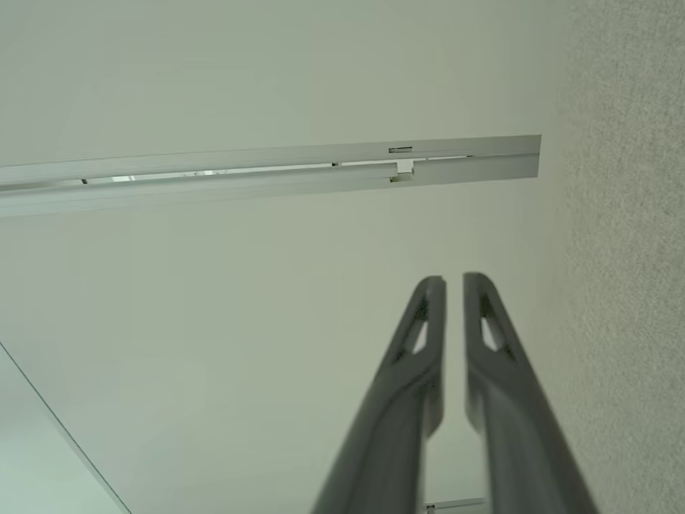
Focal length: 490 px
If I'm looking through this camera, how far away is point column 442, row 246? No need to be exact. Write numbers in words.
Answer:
Thirty inches.
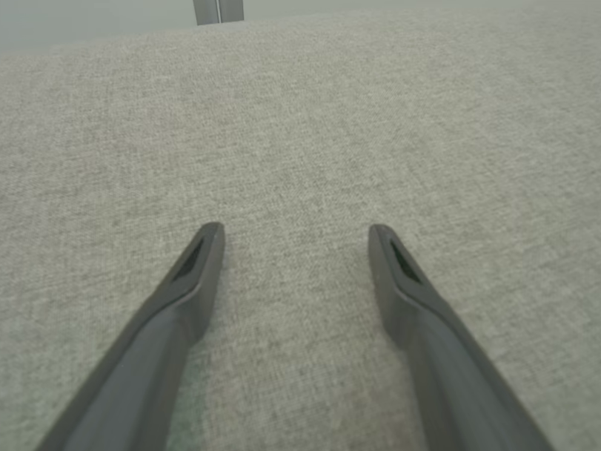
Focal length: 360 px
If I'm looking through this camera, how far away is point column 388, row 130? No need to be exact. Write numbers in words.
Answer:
Six inches.
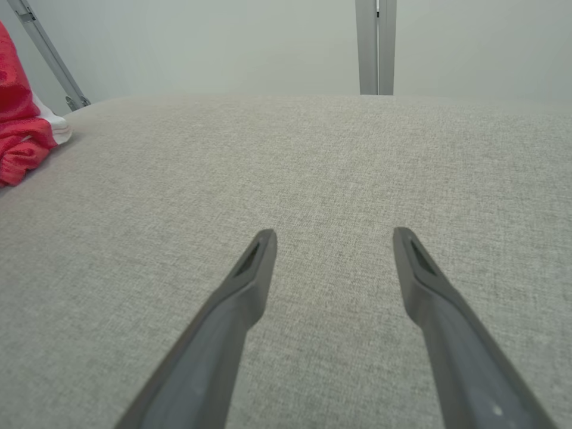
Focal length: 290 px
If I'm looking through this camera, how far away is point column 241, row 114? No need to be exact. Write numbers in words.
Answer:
Twelve inches.
